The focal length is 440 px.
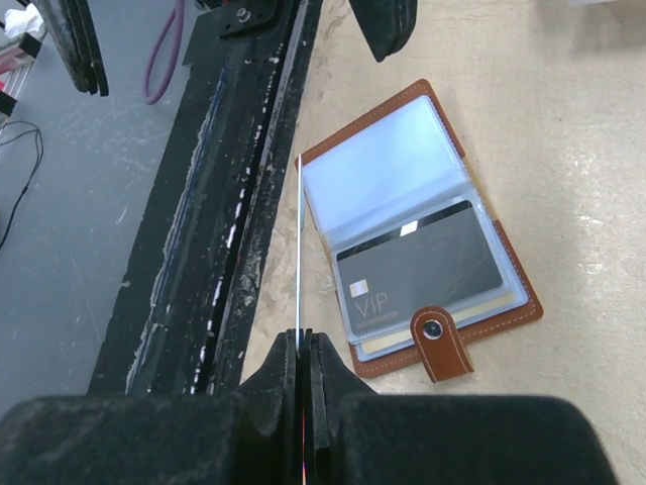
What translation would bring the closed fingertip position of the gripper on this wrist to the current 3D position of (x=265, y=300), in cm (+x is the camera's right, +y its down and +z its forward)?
(-3.4, 1.2, 15.7)

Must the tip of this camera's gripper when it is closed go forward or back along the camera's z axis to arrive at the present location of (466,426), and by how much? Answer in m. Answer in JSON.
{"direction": "back", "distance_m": 0.115}

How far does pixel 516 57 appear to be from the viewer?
0.28m

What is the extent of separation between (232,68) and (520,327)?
1.103 feet

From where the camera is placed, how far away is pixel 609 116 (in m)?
0.24

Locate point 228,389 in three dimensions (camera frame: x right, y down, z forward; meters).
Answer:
(-0.064, 0.100, 0.294)

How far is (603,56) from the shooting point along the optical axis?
24.9cm

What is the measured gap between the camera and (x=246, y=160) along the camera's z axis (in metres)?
0.36

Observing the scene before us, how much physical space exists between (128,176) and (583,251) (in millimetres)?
391

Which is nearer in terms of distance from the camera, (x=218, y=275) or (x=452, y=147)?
(x=452, y=147)

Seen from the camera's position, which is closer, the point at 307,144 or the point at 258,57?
the point at 307,144

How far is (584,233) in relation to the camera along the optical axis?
0.22 m

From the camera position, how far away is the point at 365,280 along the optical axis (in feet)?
0.85

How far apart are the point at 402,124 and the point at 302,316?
135 millimetres

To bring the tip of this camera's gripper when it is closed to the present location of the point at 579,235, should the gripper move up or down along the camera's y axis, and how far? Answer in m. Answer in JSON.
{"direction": "up", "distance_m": 0.031}

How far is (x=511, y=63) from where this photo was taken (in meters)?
0.28

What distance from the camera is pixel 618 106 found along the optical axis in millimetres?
236

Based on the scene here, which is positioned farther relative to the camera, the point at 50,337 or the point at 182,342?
the point at 50,337

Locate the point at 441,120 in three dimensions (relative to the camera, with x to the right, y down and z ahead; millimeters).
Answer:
(70, -72, 261)

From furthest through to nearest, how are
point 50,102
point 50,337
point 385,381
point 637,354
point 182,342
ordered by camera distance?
point 50,102, point 50,337, point 182,342, point 385,381, point 637,354

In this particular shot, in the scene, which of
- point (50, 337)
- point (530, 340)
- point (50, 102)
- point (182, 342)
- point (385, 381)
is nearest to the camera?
point (530, 340)

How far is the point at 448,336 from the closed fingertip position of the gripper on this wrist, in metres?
0.09

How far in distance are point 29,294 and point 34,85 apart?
374mm

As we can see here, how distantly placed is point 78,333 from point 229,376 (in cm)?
17.5

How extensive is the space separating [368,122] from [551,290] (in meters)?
0.14

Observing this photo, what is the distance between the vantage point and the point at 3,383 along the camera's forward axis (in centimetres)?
41.0

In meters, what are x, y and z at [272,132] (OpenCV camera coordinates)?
(-0.042, -0.090, 0.362)
